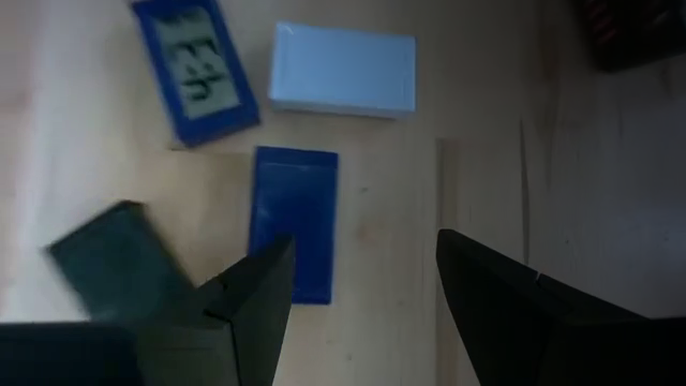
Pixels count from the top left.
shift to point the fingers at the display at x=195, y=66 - 71 mm to the left, 54 mm up
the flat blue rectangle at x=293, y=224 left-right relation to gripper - Left
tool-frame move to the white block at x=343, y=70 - 10 mm to the left, 52 mm up, 61 mm forward
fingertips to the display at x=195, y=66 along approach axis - 56 mm
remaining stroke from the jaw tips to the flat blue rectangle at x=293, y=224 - 29 mm
